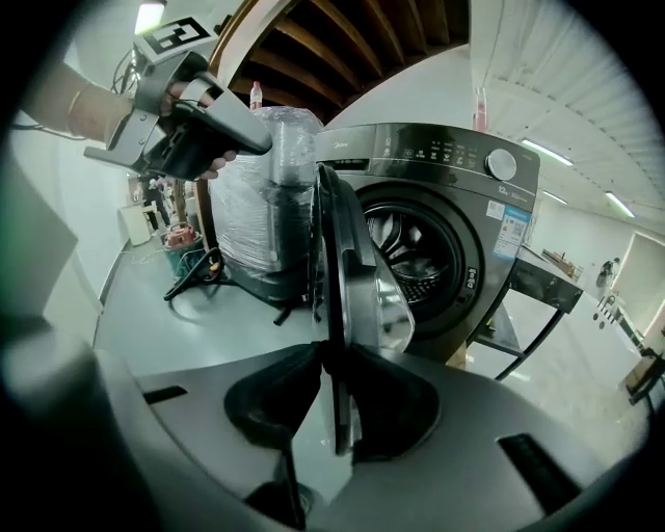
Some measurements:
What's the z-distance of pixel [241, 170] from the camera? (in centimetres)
approx. 61.4 cm
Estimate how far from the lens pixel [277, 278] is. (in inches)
approx. 32.6 in
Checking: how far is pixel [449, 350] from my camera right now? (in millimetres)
approx. 410 mm
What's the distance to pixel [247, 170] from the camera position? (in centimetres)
approx. 60.8 cm
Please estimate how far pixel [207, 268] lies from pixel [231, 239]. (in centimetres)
approx. 44.4 cm
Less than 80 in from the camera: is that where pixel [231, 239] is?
yes
